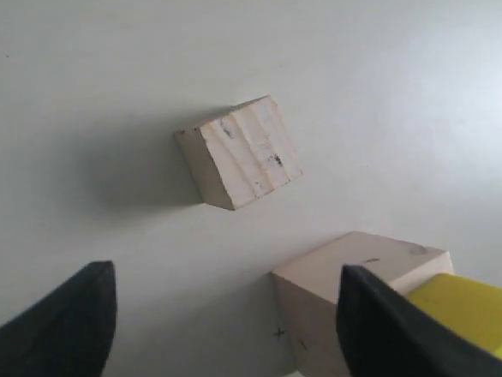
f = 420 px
**How far to the side of the end effector does the small pale wood cube located at [240, 154] lie (cm)?**
right: 0.5

**Still short of the small pale wood cube located at [240, 154] after the jaws advance 21 centimeters straight ahead?**
no

